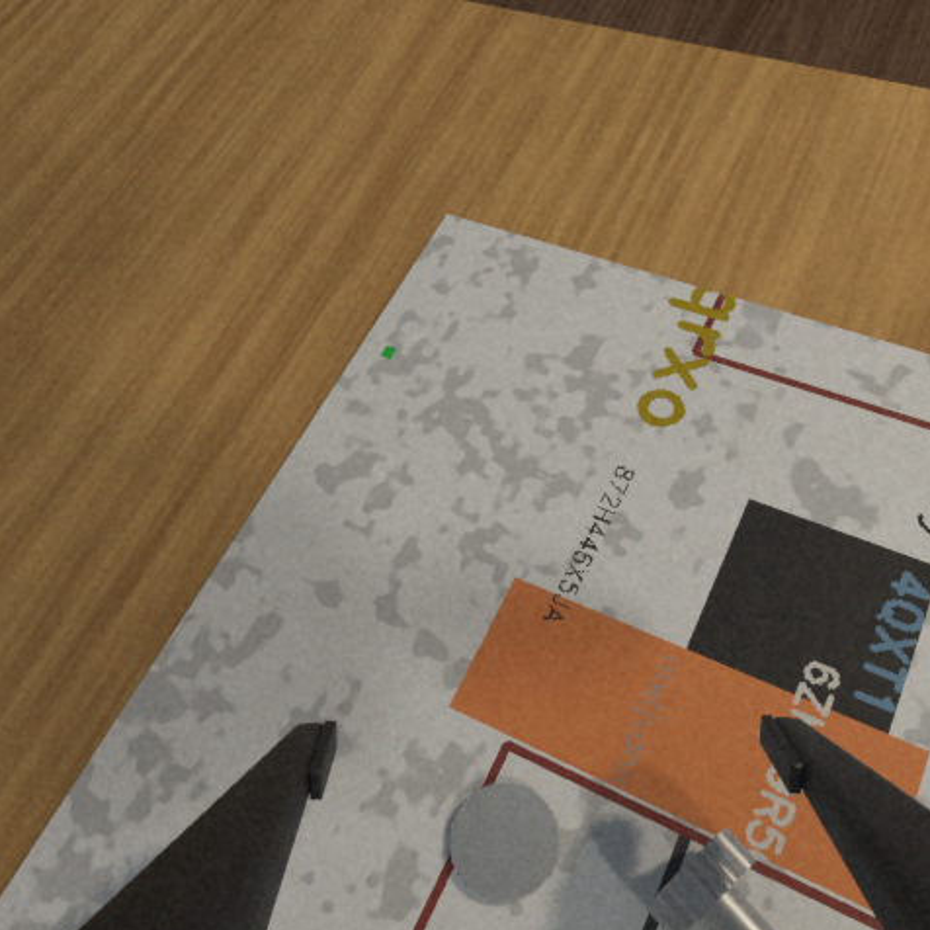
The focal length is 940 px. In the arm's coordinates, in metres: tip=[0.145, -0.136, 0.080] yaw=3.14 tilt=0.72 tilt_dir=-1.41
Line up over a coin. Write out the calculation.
Coin: at (505, 843)
Where the gripper would land if it went straight down: (564, 773)
Offset right in the image: about -0.012 m
Offset up in the image: about -0.012 m
Image right, in the arm's axes = (cos(yaw), sin(yaw)) = (cos(3.14), sin(3.14)) = (-1.000, 0.002)
Image up, in the arm's axes = (-sin(yaw), cos(yaw)) = (-0.002, -1.000)
Move = offset right * image right + offset up * image up = -0.012 * (-1.000, 0.002) + (-0.012) * (-0.002, -1.000) = (0.012, 0.012) m
New position = tip + move = (0.145, -0.136) + (0.012, 0.012) = (0.157, -0.124) m
Distance to move = sqrt(0.012^2 + 0.012^2) = 0.017 m
Lined up to begin with (within 0.02 m)? 0.017 < 0.02, so yes
